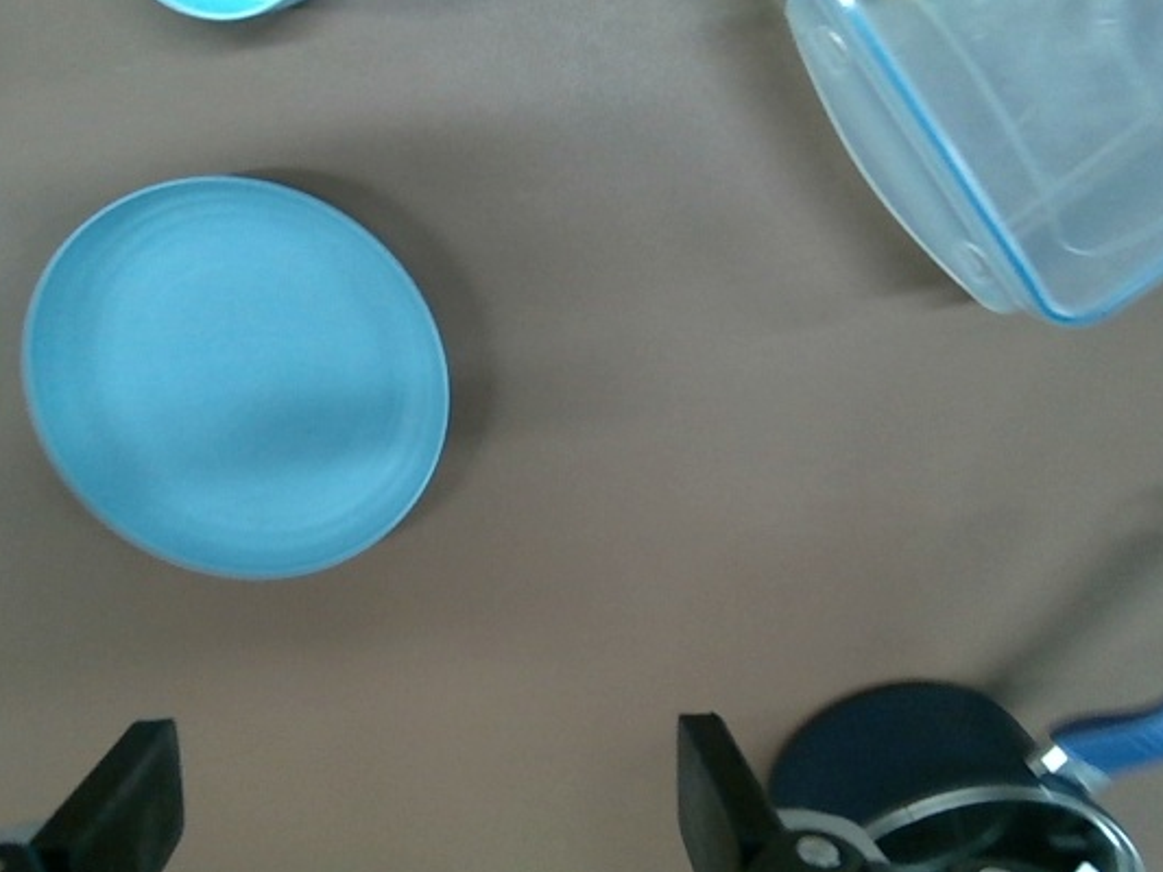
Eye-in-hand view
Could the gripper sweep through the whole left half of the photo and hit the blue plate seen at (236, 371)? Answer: Yes
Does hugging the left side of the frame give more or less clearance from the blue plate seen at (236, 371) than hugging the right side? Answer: Less
